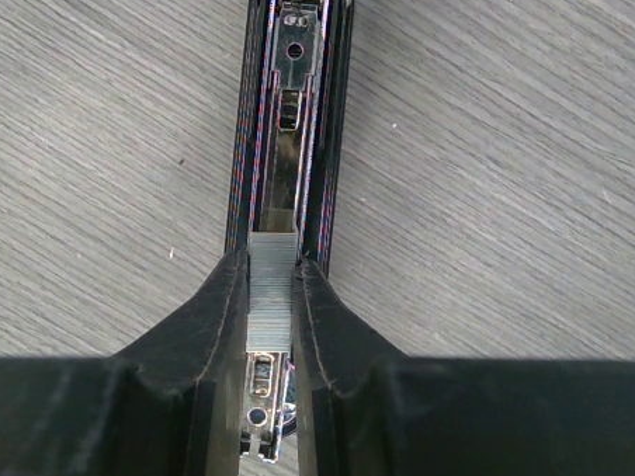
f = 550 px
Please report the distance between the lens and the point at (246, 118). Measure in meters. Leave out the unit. 0.155
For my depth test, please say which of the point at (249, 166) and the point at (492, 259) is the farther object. point at (492, 259)
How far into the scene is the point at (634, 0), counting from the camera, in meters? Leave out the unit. 0.166
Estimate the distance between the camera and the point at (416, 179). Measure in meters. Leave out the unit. 0.179
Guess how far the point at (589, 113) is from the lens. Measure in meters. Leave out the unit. 0.174
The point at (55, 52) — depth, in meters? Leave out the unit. 0.167
